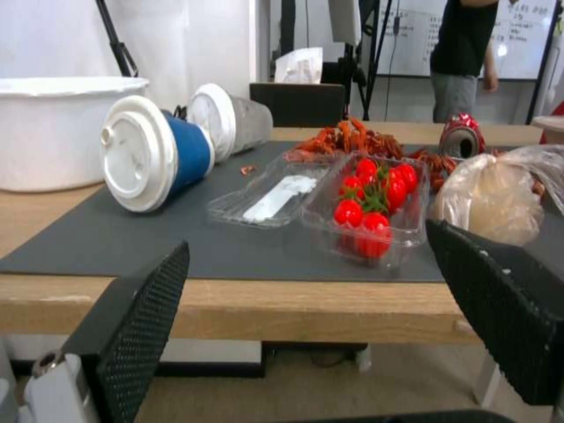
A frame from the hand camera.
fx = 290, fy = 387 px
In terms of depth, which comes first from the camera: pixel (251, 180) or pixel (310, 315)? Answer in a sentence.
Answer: Pixel (310, 315) is closer to the camera.
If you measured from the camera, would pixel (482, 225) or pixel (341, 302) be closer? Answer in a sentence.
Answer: Pixel (341, 302) is closer to the camera.
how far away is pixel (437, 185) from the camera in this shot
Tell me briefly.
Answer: Estimated at 35.6 centimeters.
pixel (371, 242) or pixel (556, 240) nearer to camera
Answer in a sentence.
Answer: I'd say pixel (371, 242).
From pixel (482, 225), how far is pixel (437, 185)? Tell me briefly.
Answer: Around 12.6 centimeters.
